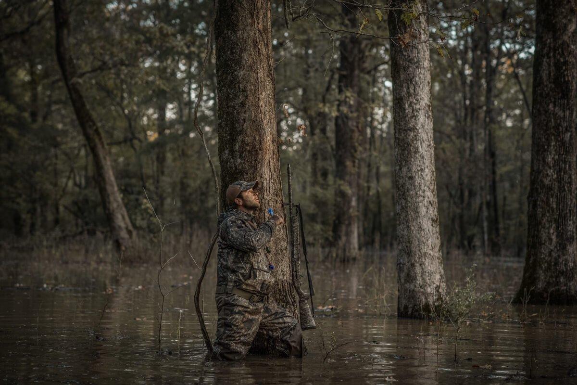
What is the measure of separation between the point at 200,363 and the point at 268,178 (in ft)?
7.21

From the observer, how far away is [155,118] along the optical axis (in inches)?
1435

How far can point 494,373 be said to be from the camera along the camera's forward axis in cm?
621

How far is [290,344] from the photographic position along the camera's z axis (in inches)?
272

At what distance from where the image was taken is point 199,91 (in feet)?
24.8

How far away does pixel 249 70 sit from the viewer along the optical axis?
7.24 m

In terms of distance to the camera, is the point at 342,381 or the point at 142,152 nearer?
the point at 342,381

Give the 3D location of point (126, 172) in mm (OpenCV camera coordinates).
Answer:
(-8616, -1085, 32750)

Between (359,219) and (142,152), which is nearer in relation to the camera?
(142,152)

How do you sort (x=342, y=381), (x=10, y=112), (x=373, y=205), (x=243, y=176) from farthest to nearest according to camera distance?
(x=373, y=205) → (x=10, y=112) → (x=243, y=176) → (x=342, y=381)

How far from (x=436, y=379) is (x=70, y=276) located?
13739mm

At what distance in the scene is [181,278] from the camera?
1703 centimetres

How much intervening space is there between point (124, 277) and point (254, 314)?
1156 centimetres

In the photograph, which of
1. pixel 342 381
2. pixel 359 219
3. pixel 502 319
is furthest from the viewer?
pixel 359 219

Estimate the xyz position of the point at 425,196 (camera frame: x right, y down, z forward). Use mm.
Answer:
(2222, 66, 9984)

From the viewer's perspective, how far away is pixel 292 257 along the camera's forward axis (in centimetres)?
738

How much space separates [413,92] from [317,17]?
246 cm

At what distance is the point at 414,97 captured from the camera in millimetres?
10031

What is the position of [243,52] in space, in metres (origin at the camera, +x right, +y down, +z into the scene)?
(-0.53, -1.65, 7.25)

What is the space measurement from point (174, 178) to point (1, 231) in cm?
1162

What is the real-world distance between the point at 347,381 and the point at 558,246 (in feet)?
25.2

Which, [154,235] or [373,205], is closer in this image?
[154,235]

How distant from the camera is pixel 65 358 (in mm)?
6910
